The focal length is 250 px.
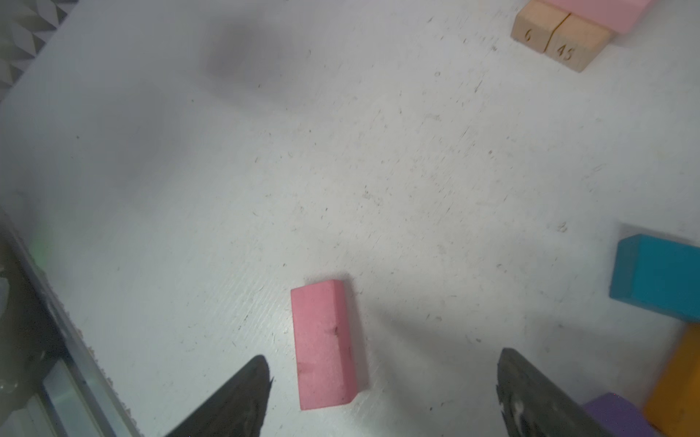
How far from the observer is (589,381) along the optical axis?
113 mm

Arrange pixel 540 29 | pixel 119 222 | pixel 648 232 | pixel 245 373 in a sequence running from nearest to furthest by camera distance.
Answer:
pixel 245 373
pixel 648 232
pixel 540 29
pixel 119 222

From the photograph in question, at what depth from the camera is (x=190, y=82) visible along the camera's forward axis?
0.739 ft

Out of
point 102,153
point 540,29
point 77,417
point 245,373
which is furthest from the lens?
point 102,153

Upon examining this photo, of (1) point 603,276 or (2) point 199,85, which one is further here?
(2) point 199,85

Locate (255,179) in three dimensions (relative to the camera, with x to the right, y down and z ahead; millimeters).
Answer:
(-83, -33, 183)

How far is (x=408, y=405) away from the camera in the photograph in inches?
4.99

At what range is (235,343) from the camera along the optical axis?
0.156m

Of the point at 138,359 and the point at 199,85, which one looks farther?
the point at 199,85

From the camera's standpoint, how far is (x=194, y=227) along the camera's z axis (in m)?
0.185

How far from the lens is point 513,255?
132 mm

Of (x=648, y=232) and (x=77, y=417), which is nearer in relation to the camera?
(x=648, y=232)

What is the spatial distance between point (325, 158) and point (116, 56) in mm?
290

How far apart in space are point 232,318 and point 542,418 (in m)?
0.167

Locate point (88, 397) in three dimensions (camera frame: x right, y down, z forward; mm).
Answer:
(-197, 113, 172)

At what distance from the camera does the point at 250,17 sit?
228 millimetres

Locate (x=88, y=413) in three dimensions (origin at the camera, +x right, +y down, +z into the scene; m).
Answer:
(-0.193, 0.121, 0.168)

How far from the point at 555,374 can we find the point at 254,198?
0.202 metres

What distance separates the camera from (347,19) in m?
0.199

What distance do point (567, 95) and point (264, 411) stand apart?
0.696 feet

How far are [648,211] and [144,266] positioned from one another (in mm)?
324

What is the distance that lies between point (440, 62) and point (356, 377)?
19.8 cm

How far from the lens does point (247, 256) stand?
0.169m
